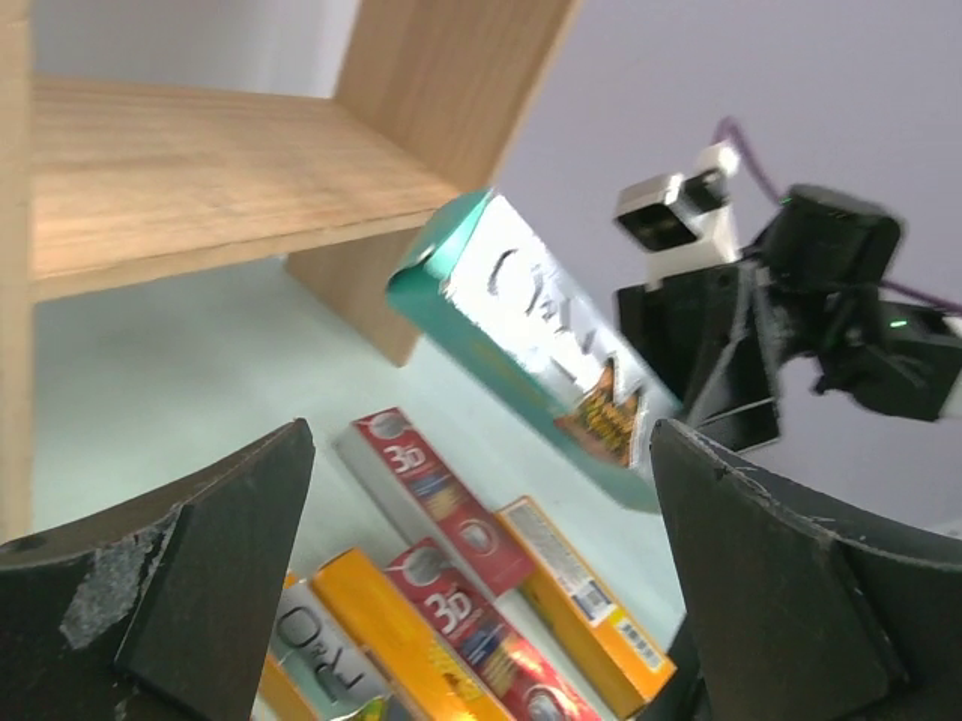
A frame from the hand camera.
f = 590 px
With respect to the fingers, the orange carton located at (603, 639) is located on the right.
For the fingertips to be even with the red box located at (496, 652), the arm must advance 2.5 centimeters.
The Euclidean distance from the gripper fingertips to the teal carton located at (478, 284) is 7.7 centimeters.
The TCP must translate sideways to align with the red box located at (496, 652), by 1.0 centimeters to the right.
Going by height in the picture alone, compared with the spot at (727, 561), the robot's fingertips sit higher.
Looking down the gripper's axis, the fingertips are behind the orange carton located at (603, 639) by 4.5 centimeters.
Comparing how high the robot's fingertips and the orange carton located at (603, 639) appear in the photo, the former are higher.
